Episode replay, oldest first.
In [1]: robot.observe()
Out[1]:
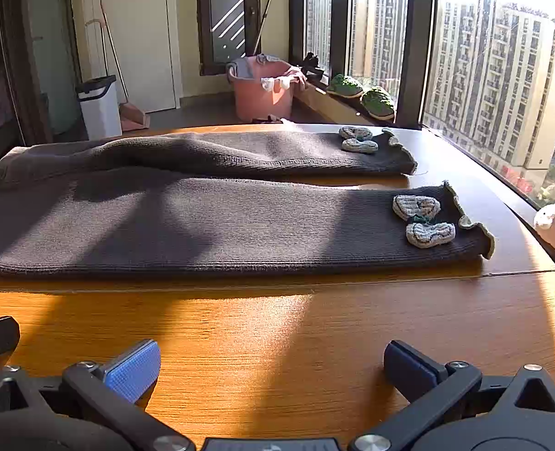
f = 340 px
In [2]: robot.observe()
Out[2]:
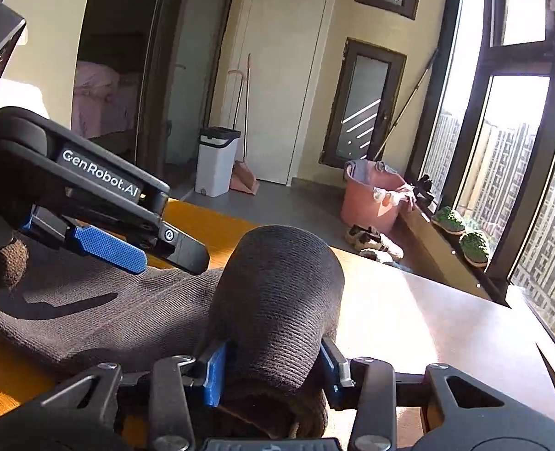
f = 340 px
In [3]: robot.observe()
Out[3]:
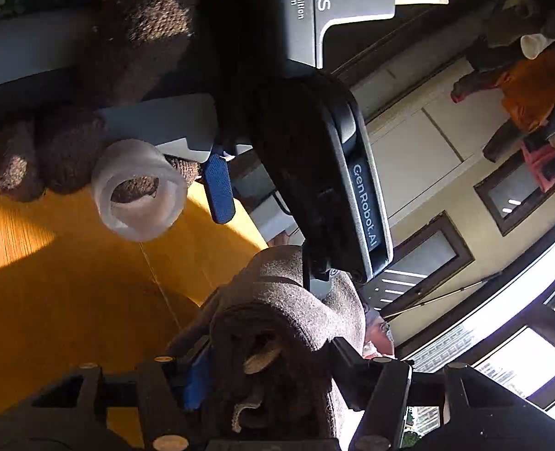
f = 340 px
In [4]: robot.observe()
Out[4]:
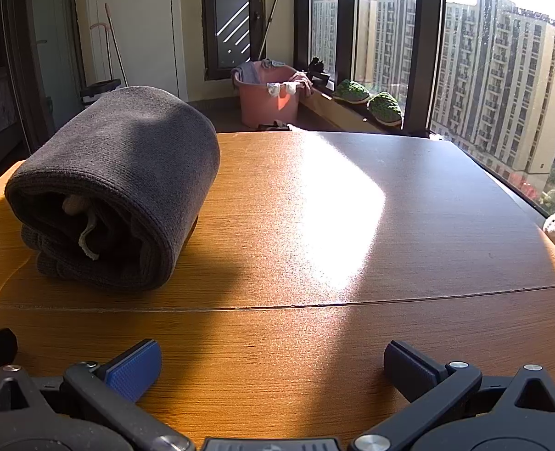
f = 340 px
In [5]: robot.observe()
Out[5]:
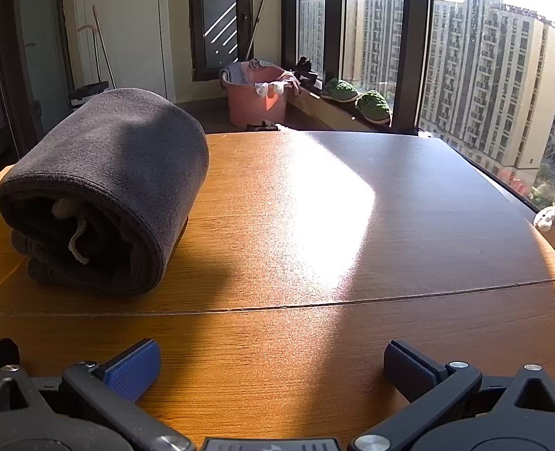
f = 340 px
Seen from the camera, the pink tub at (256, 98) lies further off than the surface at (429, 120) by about 634 millimetres.
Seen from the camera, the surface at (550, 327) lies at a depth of 158 millimetres.
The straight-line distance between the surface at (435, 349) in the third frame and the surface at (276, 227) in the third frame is 1426 millimetres.
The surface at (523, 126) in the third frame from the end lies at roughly 1687 millimetres from the camera.
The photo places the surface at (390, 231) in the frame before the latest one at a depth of 236 millimetres.
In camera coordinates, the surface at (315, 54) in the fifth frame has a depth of 2073 millimetres.
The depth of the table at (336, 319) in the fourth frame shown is 171 millimetres.
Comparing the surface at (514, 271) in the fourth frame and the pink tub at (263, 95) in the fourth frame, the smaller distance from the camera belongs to the surface at (514, 271) in the fourth frame.
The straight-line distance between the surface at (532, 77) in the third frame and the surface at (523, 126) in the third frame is 339 millimetres.
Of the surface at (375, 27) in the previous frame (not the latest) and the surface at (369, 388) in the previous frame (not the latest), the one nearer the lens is the surface at (369, 388) in the previous frame (not the latest).
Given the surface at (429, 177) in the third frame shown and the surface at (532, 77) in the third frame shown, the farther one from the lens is the surface at (429, 177) in the third frame shown.
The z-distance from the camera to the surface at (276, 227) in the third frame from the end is 2210 millimetres.
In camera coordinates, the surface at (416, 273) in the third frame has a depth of 2493 millimetres.
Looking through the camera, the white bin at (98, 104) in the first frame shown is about 1719 millimetres away.
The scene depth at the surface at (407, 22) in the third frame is 1493 millimetres.
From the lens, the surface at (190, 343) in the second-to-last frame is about 158 millimetres away.
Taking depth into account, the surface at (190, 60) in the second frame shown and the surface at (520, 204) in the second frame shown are 2097 millimetres apart.
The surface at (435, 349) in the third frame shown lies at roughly 2169 millimetres from the camera.
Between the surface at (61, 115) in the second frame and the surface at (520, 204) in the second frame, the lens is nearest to the surface at (61, 115) in the second frame.
